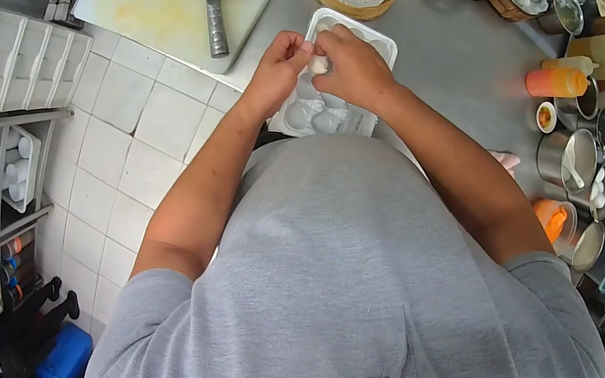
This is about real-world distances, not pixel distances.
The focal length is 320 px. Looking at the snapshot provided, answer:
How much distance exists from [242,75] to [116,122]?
3.936 feet

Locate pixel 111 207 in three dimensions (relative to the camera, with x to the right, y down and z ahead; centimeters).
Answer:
(-104.9, 11.5, 150.1)

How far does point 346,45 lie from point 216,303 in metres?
0.381

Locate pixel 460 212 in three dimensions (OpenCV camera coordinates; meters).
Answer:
(0.209, 0.033, 0.380)

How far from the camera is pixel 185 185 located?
399mm

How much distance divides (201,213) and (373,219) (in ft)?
0.749

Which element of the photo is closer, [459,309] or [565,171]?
[459,309]

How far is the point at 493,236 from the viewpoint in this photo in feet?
1.076

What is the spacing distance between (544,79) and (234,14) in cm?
72.1

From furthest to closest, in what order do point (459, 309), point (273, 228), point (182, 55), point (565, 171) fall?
point (565, 171)
point (182, 55)
point (273, 228)
point (459, 309)

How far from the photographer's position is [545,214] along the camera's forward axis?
1.941ft

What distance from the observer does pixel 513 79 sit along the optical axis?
0.590 meters

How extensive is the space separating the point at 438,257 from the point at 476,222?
0.532ft

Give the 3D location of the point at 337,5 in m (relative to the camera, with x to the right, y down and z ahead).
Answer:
(0.060, -0.311, 0.470)

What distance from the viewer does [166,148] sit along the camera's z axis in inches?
56.19

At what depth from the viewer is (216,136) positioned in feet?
1.382

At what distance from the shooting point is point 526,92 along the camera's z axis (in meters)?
0.599

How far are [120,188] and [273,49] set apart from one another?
4.607ft

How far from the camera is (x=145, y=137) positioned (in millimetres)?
1420

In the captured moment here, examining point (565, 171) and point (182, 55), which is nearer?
point (182, 55)

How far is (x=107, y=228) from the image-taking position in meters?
1.525

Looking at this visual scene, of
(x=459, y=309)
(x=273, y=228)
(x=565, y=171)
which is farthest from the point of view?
(x=565, y=171)
